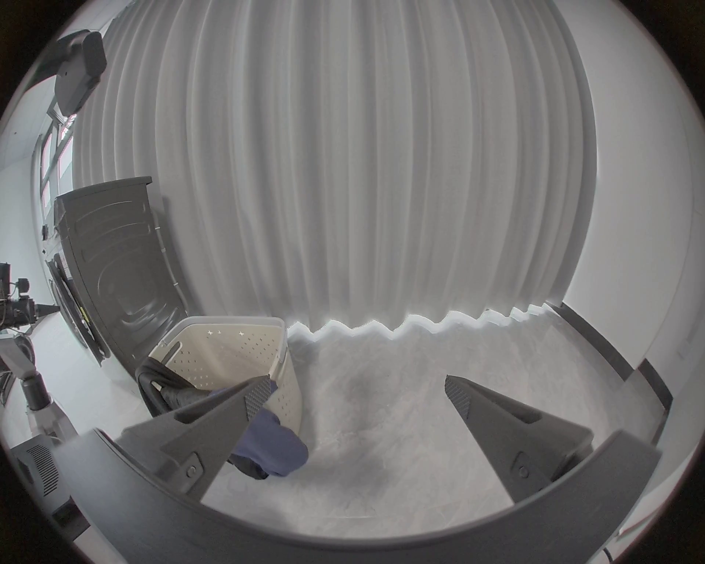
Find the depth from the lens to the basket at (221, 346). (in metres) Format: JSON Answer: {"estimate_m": 0.531}
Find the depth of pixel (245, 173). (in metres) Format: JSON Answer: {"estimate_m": 0.570}
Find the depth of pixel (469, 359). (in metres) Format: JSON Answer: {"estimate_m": 0.734}
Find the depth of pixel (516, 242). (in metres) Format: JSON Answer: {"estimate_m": 0.740}
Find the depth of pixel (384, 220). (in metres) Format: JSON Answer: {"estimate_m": 0.719}
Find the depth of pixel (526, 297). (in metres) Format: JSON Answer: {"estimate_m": 0.890}
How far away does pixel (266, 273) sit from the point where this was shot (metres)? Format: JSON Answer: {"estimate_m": 0.770}
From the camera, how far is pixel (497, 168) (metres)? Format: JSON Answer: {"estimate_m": 0.605}
